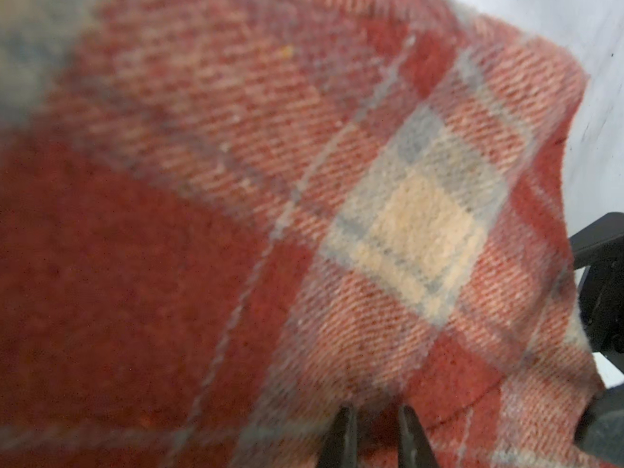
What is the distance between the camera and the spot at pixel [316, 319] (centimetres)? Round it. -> about 8cm
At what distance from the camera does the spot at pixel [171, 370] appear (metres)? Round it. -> about 0.07m
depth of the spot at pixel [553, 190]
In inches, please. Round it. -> about 4in
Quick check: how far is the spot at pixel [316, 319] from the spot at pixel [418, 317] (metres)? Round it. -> about 0.03m
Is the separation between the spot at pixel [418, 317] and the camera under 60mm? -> nope
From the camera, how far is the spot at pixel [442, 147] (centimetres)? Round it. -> about 8cm
